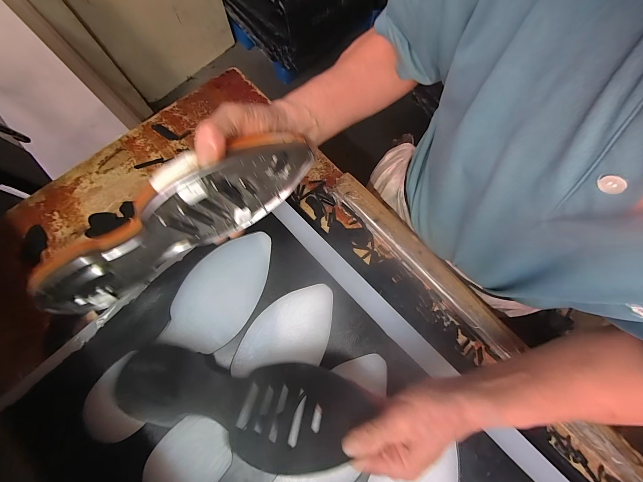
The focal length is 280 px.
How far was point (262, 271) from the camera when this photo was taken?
37.2 centimetres

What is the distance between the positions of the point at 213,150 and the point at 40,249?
0.360 metres

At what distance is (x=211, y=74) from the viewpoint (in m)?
1.566

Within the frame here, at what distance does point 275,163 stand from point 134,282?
0.211 meters

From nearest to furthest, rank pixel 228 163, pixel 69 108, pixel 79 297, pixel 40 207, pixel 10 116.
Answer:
pixel 228 163 < pixel 79 297 < pixel 40 207 < pixel 10 116 < pixel 69 108

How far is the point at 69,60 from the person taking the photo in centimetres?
100.2

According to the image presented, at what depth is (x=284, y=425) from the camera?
0.923 ft

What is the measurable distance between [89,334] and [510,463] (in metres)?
0.521

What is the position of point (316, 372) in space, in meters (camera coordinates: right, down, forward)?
(-0.006, 0.145, 0.306)

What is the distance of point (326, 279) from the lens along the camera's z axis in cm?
36.8

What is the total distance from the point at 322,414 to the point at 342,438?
0.028 metres

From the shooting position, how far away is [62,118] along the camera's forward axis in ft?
3.464

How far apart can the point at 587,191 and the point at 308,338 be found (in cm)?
29.6

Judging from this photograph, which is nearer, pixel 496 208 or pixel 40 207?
pixel 496 208

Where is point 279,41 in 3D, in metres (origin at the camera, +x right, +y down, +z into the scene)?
(-0.189, -0.902, 1.251)

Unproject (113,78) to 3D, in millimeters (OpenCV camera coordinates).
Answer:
(-923, -721, 1224)

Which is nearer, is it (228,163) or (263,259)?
(228,163)

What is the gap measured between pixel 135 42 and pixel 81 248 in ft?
4.792

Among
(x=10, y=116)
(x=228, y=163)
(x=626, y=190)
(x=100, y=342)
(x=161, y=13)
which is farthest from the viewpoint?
(x=161, y=13)

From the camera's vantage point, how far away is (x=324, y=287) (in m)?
0.365

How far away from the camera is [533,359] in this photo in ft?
0.957

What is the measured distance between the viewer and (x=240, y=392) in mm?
306

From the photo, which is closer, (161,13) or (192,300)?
(192,300)
